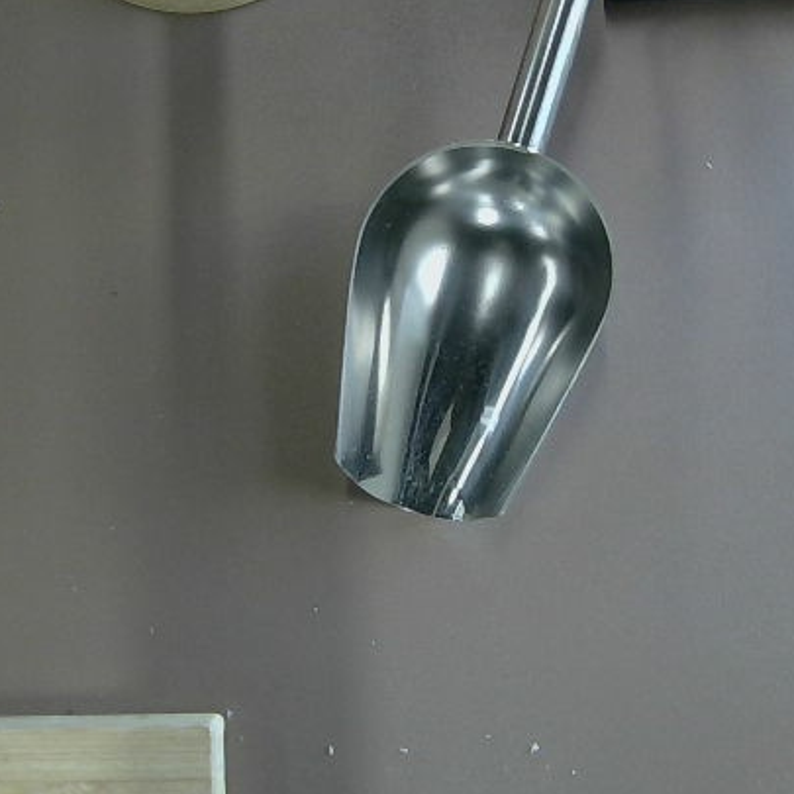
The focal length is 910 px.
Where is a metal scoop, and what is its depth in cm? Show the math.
Pixel: (471, 347)
Edges: (393, 181), (603, 222)
Apparent size = sqrt((603 - 393)**2 + (222 - 181)**2) = 214 px
Real size ~ 8.0 cm
Depth = focal length * real size / apparent size = 910 * 8.0 / 214 = 34.0 cm
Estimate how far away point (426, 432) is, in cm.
35.1
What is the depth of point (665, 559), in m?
0.365
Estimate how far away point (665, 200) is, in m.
0.378
